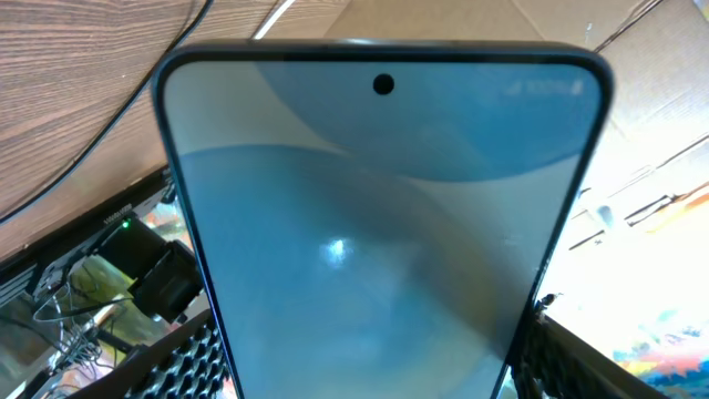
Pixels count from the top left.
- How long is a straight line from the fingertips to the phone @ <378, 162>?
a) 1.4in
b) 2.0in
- b)
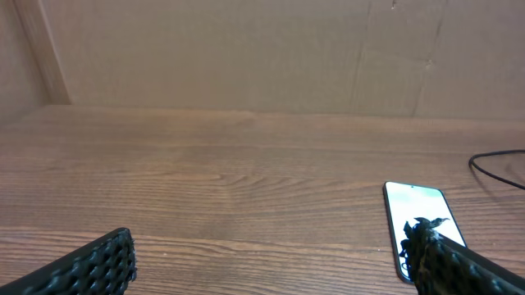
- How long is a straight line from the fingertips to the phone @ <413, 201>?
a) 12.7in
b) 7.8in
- a)
